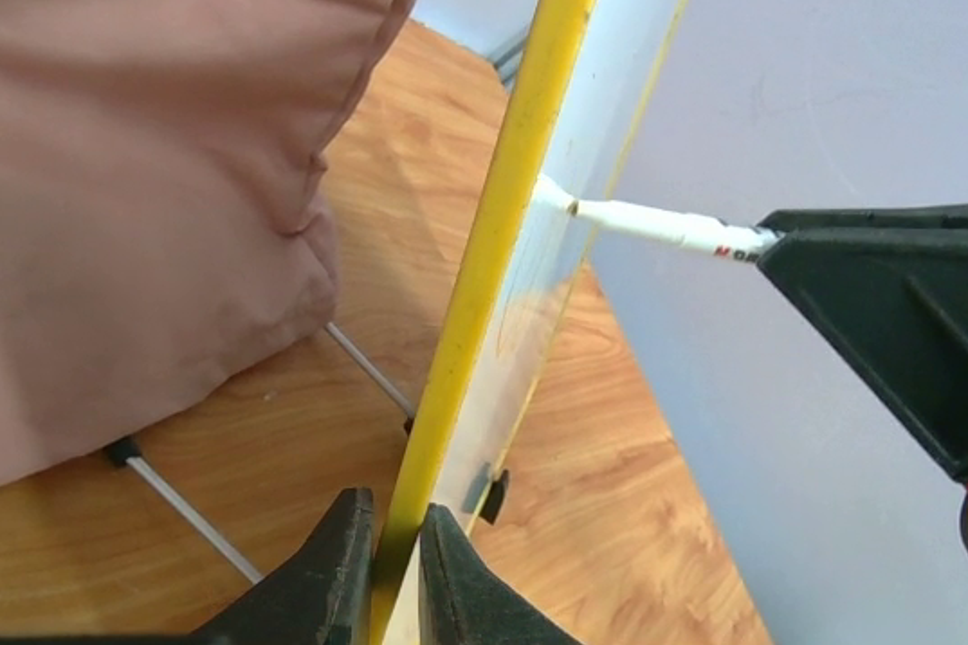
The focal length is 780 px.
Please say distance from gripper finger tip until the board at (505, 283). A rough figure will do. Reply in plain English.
The straight-line distance between the gripper tips and the board is 6 centimeters.

